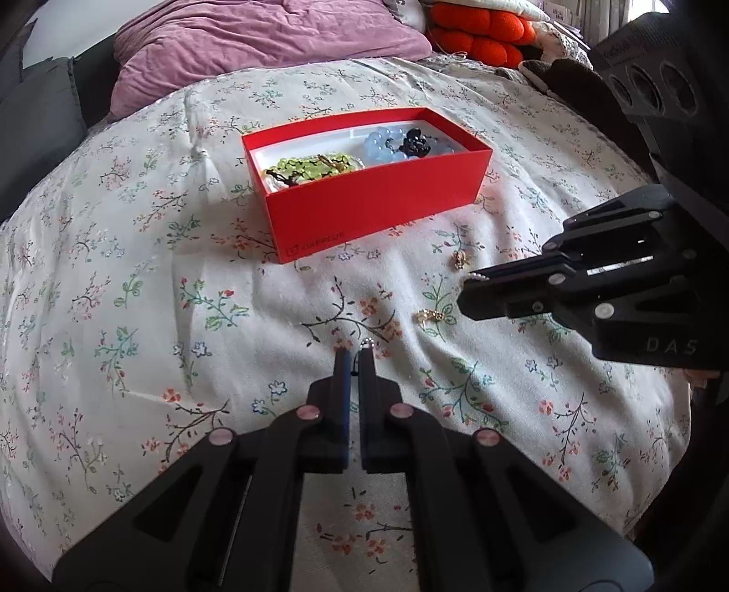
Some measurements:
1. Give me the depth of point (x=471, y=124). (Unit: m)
0.323 m.
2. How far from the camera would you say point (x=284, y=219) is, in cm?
15.5 cm.
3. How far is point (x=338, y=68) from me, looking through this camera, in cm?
36.9 cm.
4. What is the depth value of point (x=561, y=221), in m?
0.219 m.
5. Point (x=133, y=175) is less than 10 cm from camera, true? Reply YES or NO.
NO.
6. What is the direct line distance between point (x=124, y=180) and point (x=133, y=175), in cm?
1.4 cm.
